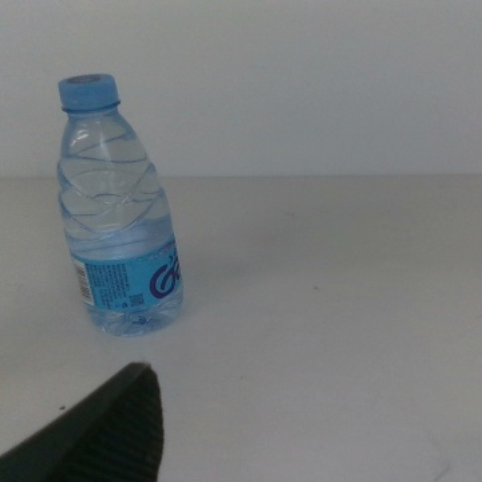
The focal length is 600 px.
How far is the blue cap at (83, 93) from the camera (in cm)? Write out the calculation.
True span: about 3.0 cm
Edge pixels: (60, 97), (115, 88)
Span in pixels = sqrt((115 - 60)^2 + (97 - 88)^2) = 56 px
Depth = focal length * true span / span in pixels = 600 * 3.0 / 56 = 32.1 cm
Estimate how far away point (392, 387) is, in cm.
35.2
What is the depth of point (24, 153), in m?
0.660
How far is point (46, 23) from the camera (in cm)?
59.1
